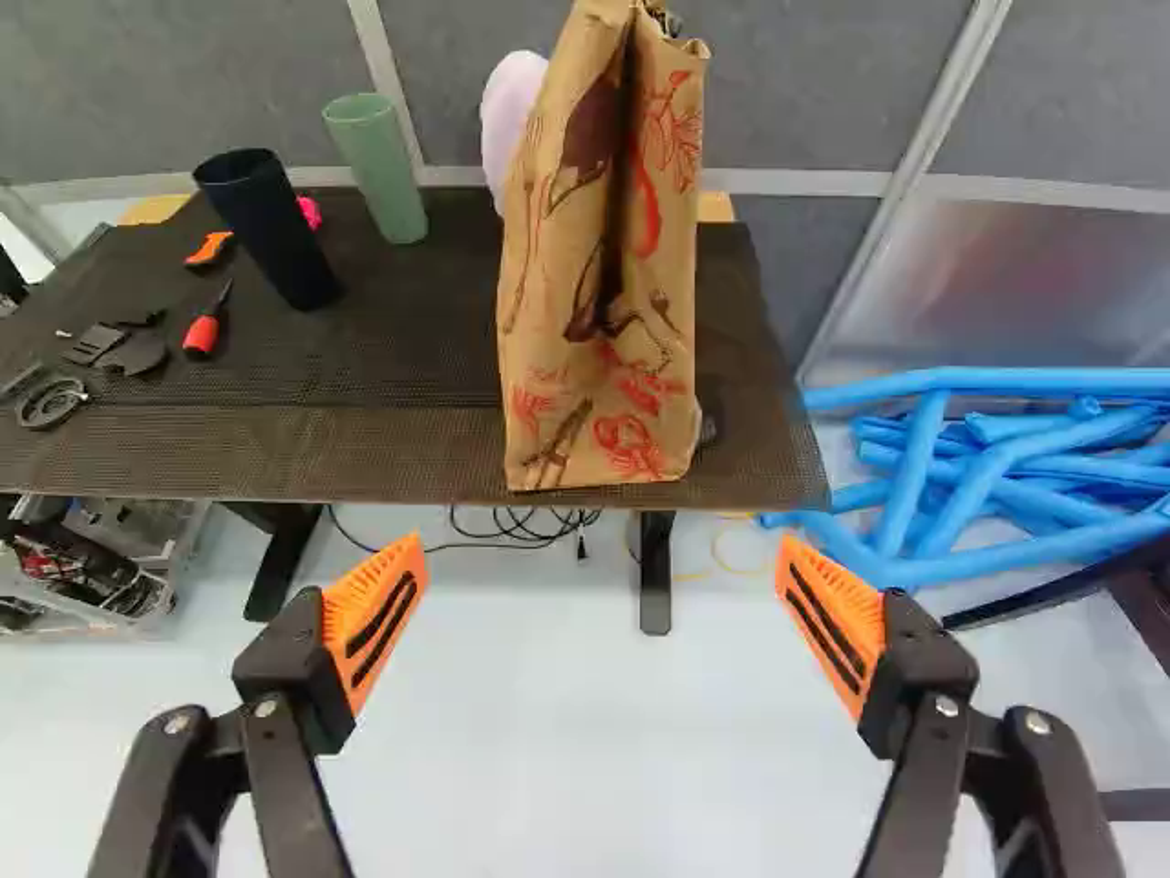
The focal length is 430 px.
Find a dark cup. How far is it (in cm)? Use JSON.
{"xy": [271, 231], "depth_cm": 49.0}
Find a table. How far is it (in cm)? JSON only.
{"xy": [240, 428], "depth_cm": 47.0}
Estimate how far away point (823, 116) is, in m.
0.69
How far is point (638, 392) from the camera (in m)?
0.33
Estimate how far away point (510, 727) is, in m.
0.87
